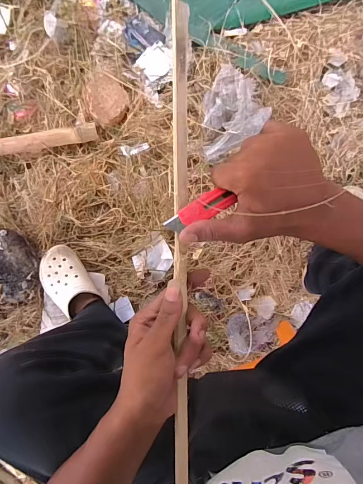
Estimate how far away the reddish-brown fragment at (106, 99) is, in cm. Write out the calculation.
Edge pixels: (104, 72), (104, 128)
Physical size ≈ 13.3 cm
Apparent size = 128 - 72 = 56 px
Focal length ≈ 330 px
Depth = focal length · physical size / apparent size = 330 · 13.3 / 56 = 78.4 cm
